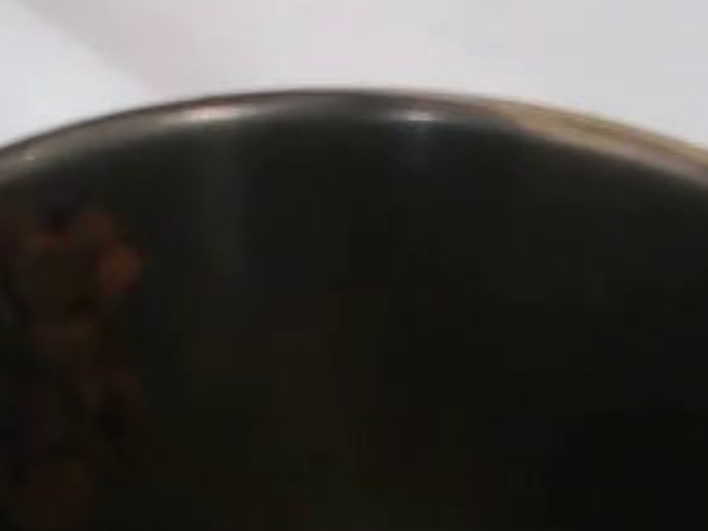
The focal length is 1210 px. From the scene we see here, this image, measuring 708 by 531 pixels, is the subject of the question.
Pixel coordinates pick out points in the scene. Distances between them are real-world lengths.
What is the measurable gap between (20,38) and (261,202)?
23.6 centimetres

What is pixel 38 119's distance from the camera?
0.33m

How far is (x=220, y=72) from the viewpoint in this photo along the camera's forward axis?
0.34 metres

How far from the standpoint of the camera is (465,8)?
1.149 feet

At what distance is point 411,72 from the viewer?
346mm

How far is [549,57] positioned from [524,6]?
1.7 centimetres

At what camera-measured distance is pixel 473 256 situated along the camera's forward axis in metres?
0.13

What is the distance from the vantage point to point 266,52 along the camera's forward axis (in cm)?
34.4

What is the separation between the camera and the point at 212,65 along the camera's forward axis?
0.34 m

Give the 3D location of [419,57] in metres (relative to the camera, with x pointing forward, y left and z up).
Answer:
(0.347, -0.018, 0.059)

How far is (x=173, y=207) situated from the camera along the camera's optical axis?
126 millimetres

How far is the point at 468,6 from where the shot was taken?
1.149ft

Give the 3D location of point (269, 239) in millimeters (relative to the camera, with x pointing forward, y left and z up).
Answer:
(128, 9, 3)

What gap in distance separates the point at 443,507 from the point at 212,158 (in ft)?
0.18

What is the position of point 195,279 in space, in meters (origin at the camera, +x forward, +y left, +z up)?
(0.129, 0.017, -0.001)
